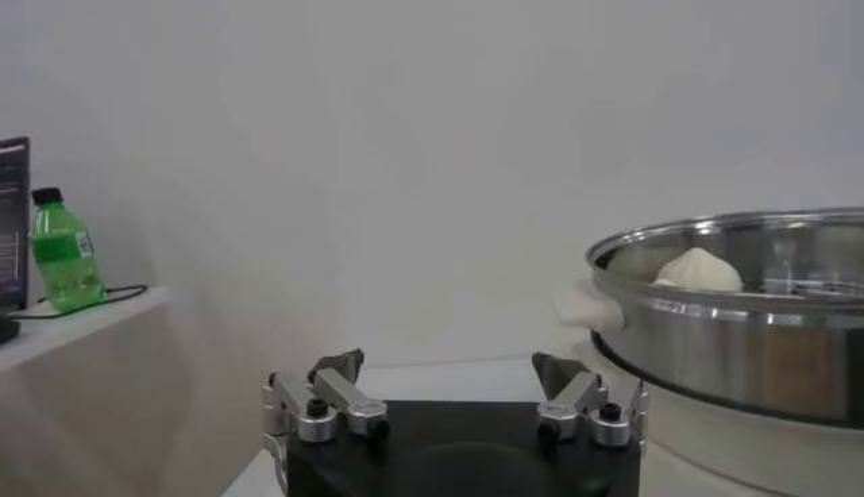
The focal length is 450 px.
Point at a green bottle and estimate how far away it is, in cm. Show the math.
Location: (62, 251)
Opposite edges: (43, 188), (80, 306)
Apparent span = sqrt((80 - 43)^2 + (306 - 188)^2) = 124 px
True span ≈ 16.6 cm
Depth = focal length * true span / apparent span = 450 * 16.6 / 124 = 60.2 cm
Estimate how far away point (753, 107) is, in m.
0.58
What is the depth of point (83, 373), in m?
0.89
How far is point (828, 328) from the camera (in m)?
0.23
